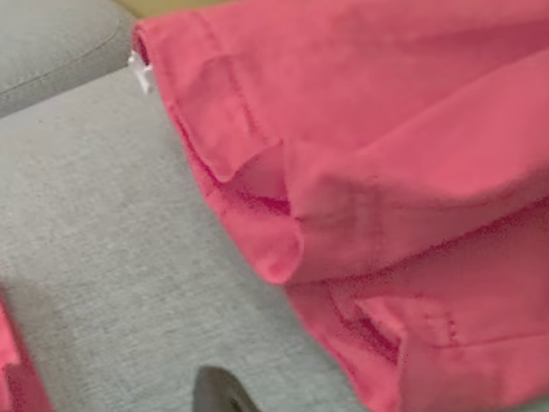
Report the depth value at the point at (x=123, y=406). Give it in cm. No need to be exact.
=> Approximately 14 centimetres.
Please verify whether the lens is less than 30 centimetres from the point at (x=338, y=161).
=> Yes.
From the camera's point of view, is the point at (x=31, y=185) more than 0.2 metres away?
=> Yes.
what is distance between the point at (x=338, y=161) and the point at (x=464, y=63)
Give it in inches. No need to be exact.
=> 3 inches or so.
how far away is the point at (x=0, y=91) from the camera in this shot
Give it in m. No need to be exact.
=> 0.47 metres, roughly.
